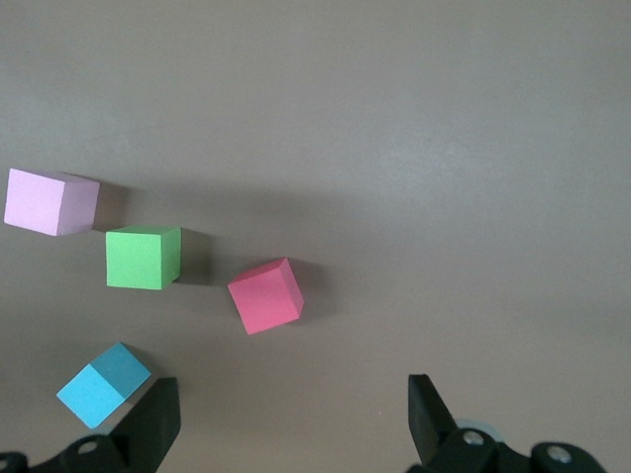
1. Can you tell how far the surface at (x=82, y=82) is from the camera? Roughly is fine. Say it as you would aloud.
eighteen inches
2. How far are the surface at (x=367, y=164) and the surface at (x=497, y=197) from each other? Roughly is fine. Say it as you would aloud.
six inches
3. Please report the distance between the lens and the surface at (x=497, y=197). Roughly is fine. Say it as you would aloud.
seventeen inches
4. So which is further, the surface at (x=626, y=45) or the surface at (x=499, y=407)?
the surface at (x=499, y=407)
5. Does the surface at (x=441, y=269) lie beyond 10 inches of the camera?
yes
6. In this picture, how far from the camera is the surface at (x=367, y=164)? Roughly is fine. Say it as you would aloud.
seventeen inches
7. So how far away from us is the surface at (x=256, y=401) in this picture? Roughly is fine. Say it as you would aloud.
nineteen inches
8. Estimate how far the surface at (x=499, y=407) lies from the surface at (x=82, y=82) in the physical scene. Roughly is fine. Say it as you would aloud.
twenty-five inches
